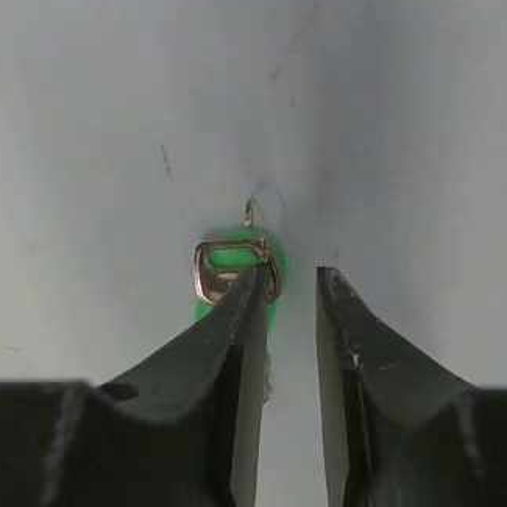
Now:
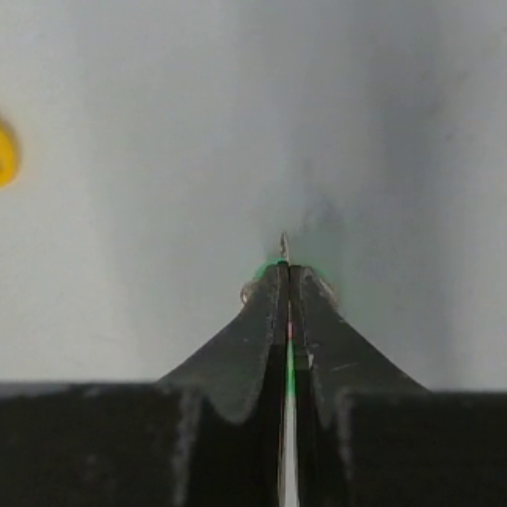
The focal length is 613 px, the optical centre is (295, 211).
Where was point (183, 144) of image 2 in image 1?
[42, 147]
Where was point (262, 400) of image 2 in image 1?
on the gripper
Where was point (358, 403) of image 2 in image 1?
on the gripper
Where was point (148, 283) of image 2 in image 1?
[36, 288]
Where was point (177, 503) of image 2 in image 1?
on the gripper
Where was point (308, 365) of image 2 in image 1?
on the gripper
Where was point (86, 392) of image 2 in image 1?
on the gripper
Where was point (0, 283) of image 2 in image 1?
out of view
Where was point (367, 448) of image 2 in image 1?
on the gripper
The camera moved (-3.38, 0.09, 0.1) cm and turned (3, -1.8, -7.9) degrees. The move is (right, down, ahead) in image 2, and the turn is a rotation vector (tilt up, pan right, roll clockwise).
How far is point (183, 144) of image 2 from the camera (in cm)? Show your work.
Match in image 1: (42, 147)
Lens distortion: small
Without the rotation = (42, 147) rotated by (-3, 1.8, 7.9) degrees = (74, 148)
Shift in x = 74 - 183 = -109 px
Pixels from centre = 74 - 295 = -221 px
Depth = (focal length × move right - pixels from centre × move ahead) / shift = (613 × (-3.38) - (-221) × 0.1) / (-109) = (-2071.94 - (-22.1)) / (-109) = -2049.84 / (-109) = 18.8 cm
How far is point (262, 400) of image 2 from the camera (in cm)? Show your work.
Match in image 1: it moves with the camera, so can't triangulate
Estimated depth ≈ 7.3 cm
